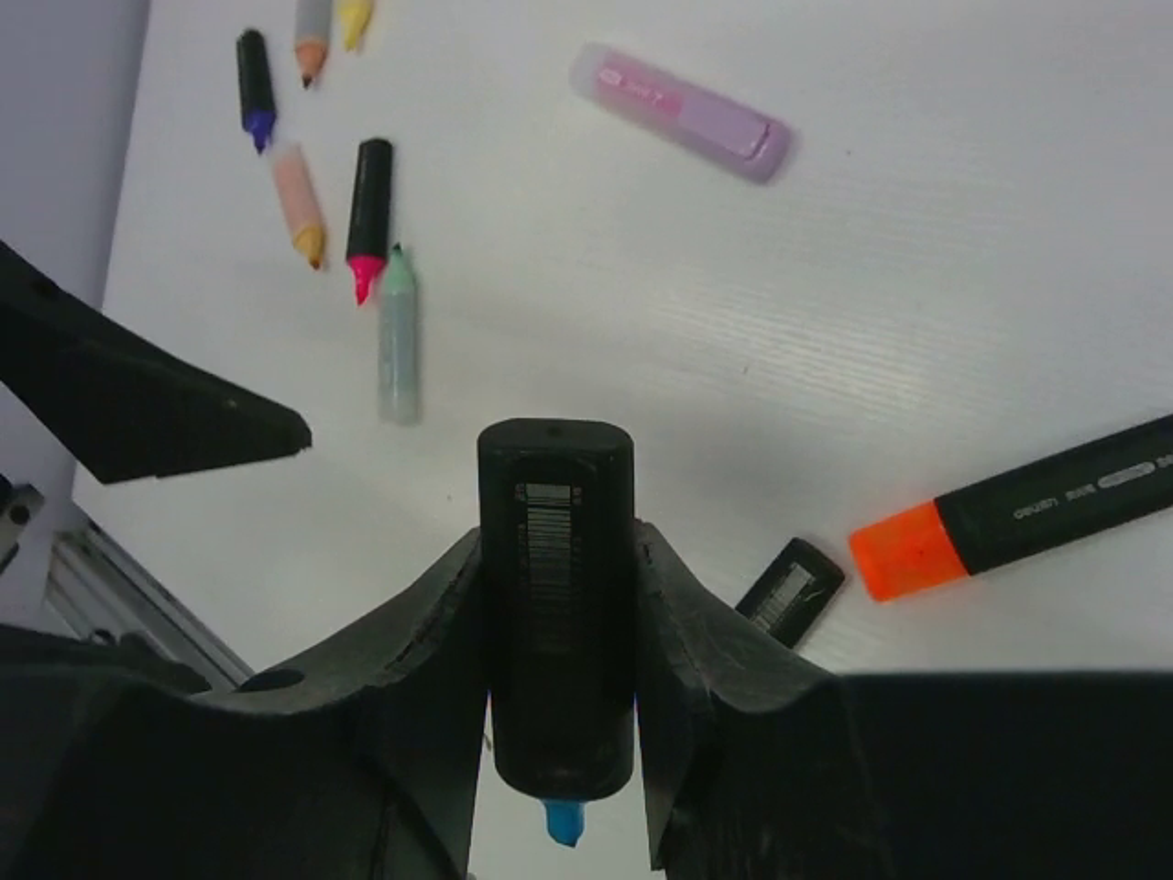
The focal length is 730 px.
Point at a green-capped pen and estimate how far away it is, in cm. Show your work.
Pixel: (396, 301)
Edges: (399, 246), (399, 424)
Apparent span = 424 - 246 = 178 px
True span: about 10.2 cm
Distance = focal length * true span / apparent span = 730 * 10.2 / 178 = 41.8 cm
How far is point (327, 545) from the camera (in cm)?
45.3
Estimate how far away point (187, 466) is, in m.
0.229
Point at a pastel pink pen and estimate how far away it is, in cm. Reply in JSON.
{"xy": [746, 142], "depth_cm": 27.5}
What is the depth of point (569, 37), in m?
0.349
